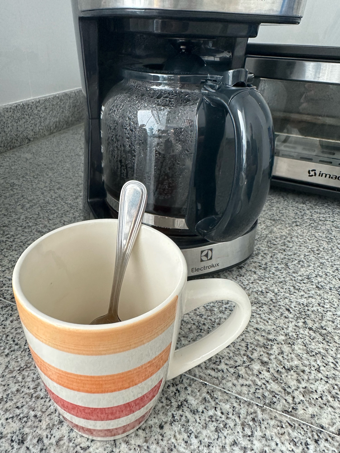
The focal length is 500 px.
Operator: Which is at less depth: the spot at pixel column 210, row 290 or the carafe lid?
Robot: Checking the spot at pixel column 210, row 290 against the carafe lid, the one with less depth is the spot at pixel column 210, row 290.
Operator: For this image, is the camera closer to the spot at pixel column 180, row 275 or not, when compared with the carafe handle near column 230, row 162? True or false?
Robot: True.
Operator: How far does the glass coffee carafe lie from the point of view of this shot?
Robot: From the lens, the glass coffee carafe is about 40.1 centimeters away.
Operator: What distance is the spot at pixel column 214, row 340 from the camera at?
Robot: The spot at pixel column 214, row 340 has a depth from the camera of 33.0 centimeters.
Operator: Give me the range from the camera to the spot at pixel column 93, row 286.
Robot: The depth at the spot at pixel column 93, row 286 is 36.2 centimeters.
